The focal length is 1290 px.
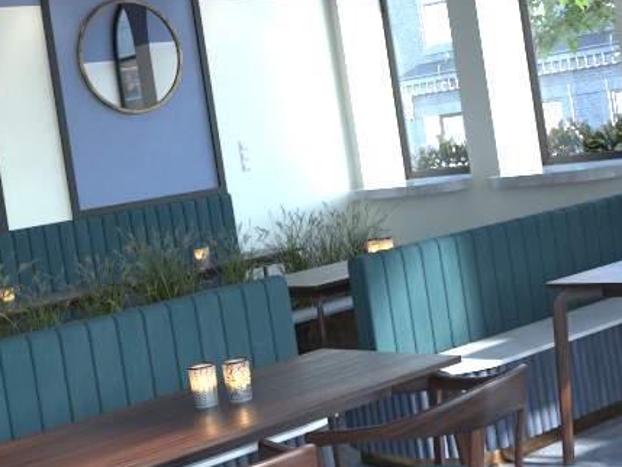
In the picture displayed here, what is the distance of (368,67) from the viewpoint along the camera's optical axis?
10967 millimetres

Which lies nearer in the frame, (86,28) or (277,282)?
(277,282)

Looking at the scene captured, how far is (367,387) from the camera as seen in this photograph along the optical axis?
3715 millimetres

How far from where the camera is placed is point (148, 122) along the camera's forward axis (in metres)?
9.79

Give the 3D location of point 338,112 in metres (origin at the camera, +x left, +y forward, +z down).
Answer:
(-0.23, 10.89, -1.02)

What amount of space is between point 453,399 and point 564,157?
667 cm

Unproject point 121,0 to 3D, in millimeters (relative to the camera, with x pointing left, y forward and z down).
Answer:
(1393, 9647, -1723)

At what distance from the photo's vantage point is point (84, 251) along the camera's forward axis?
9.37 m

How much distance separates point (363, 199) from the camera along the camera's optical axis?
10.5 m

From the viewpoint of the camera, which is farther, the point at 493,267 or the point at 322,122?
the point at 322,122

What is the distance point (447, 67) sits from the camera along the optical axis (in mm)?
10571

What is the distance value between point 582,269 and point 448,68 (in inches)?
178

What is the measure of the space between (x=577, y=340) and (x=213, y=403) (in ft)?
7.84

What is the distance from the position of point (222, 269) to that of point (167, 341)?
3.12 meters

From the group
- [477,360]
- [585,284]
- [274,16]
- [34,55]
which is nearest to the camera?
[585,284]

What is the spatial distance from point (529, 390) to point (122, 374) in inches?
69.3

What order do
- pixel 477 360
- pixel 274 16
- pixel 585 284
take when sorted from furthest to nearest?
1. pixel 274 16
2. pixel 477 360
3. pixel 585 284

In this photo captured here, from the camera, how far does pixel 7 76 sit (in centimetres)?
914

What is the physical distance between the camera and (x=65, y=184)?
9385mm

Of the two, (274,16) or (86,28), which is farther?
(274,16)

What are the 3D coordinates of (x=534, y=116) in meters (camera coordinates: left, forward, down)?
(-1.73, 9.86, -0.90)

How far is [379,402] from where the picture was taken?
560 cm

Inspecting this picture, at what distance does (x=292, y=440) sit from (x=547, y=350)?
140 cm
